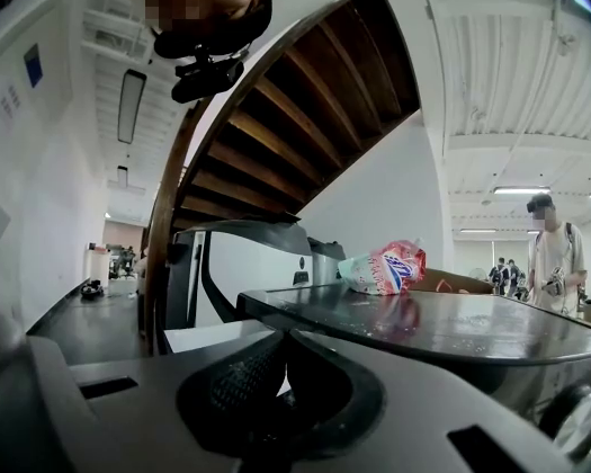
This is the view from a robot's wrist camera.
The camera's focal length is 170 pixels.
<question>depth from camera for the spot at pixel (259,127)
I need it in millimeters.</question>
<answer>1221</answer>
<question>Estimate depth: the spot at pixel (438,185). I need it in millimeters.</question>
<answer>1328</answer>
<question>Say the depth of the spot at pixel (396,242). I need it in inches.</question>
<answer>19.5</answer>
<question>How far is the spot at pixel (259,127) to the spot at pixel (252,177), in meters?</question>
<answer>0.460</answer>
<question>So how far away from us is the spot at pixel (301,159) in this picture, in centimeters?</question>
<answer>164.3</answer>
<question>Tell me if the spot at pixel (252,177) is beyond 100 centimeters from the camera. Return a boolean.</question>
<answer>True</answer>
